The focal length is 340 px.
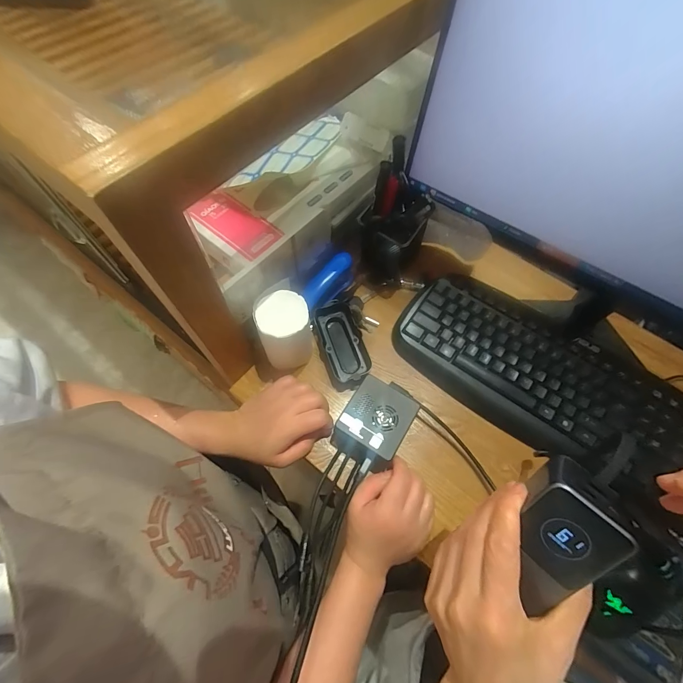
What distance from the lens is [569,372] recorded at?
17.01 inches

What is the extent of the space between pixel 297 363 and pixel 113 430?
0.222 metres

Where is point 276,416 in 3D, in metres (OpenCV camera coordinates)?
(-0.074, 0.085, 0.393)

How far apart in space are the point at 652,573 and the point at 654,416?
16.8cm

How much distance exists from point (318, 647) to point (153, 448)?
9.20 inches

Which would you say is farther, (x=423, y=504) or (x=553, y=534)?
(x=423, y=504)

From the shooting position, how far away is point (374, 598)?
348 millimetres

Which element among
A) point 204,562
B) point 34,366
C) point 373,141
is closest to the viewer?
point 204,562

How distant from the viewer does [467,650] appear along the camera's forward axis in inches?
8.66

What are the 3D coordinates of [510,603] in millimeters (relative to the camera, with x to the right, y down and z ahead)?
(102, 159, 208)

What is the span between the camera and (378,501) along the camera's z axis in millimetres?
353

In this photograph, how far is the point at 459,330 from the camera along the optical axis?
457 millimetres

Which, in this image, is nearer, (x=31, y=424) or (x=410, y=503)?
(x=31, y=424)

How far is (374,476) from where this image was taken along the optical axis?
0.381m

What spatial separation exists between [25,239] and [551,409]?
199.7 cm

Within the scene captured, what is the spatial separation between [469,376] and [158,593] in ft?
1.254

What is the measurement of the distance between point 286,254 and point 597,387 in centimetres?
41.1

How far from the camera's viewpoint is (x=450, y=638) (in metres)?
0.235

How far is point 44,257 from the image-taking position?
147.0cm

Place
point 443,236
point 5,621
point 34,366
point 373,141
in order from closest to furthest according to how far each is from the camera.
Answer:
1. point 5,621
2. point 34,366
3. point 373,141
4. point 443,236

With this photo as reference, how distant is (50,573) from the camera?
15.6 cm

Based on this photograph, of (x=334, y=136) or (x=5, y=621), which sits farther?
(x=334, y=136)

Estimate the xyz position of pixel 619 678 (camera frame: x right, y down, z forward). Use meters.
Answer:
(0.264, 0.321, 0.327)
